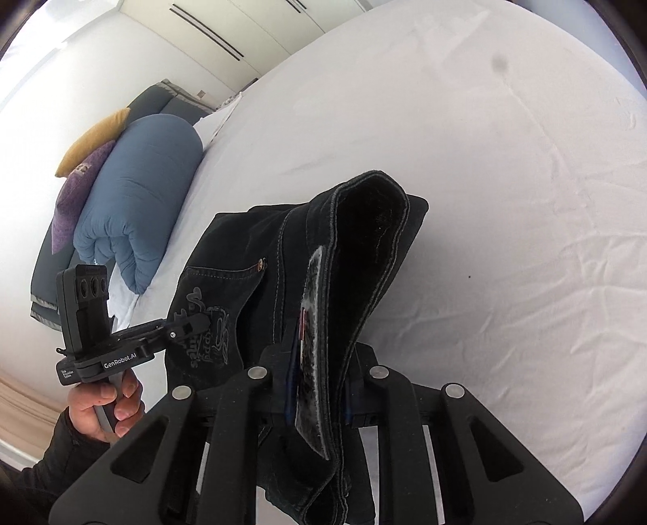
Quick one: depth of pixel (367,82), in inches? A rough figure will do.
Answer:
Around 15 in.
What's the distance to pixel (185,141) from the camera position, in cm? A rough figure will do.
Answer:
About 89 cm from the camera.
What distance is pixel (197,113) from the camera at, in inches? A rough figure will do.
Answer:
Pixel (197,113) sits about 71 in away.
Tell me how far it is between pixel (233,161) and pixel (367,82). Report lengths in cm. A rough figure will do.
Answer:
45 cm
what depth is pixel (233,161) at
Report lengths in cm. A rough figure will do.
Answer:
I'd say 67 cm.
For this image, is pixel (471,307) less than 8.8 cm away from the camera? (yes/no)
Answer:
no
